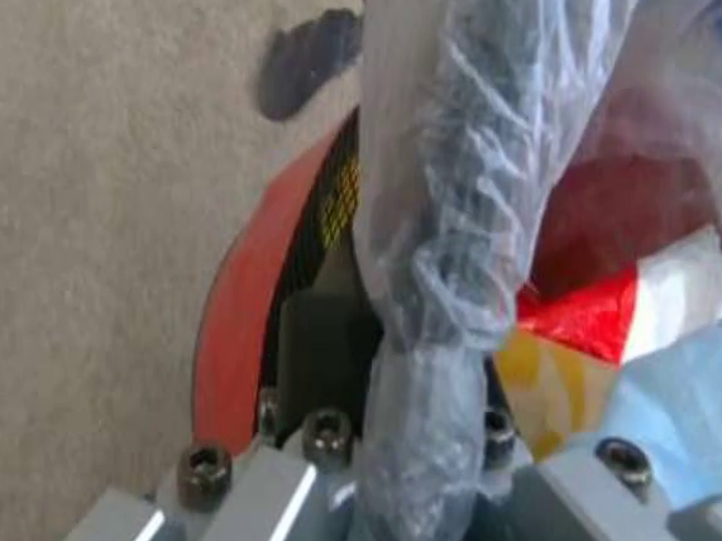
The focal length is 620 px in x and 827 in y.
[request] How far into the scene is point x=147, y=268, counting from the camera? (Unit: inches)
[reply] 14.1 inches
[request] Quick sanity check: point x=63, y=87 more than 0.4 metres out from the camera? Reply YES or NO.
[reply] NO
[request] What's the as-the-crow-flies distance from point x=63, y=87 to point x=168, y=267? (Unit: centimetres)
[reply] 9.7 centimetres
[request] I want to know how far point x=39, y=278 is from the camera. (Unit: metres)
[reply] 0.319 metres
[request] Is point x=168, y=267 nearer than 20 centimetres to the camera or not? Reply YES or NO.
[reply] NO
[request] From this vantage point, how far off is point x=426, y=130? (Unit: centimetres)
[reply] 9.0 centimetres
